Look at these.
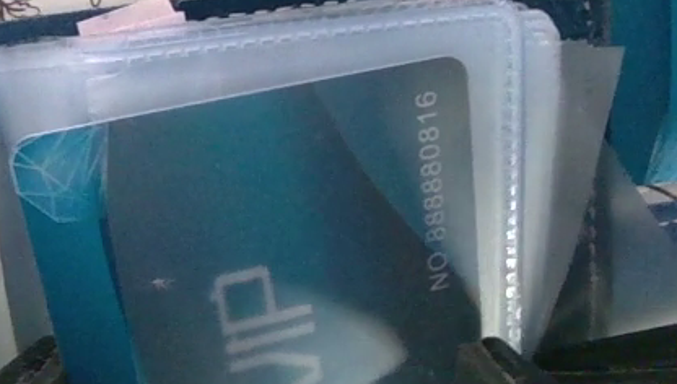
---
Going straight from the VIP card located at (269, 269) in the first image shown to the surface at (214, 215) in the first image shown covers 1.1 centimetres.
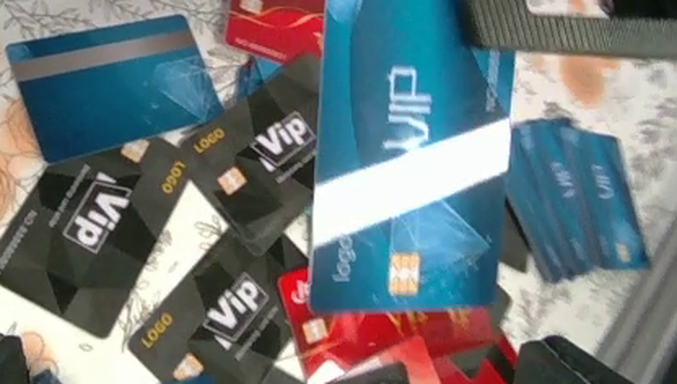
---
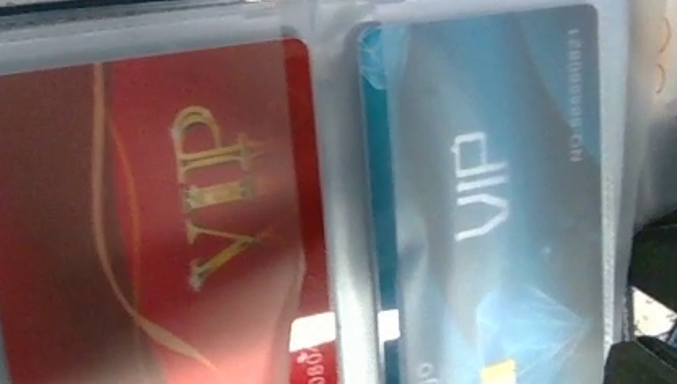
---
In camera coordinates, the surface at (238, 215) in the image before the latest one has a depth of 31.1 centimetres.
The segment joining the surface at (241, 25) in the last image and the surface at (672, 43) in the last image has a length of 11.4 centimetres.
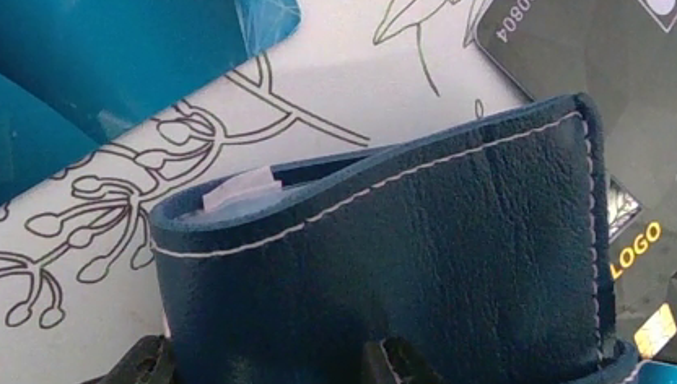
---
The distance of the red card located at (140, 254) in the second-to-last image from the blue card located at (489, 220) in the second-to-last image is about 6.9 centimetres.
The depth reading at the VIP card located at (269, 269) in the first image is 9.3 centimetres.
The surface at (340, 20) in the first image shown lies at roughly 8.7 centimetres from the camera.
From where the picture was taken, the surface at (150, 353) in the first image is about 9.2 centimetres away.
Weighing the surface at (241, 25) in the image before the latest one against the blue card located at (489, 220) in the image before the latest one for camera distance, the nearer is the surface at (241, 25) in the image before the latest one.
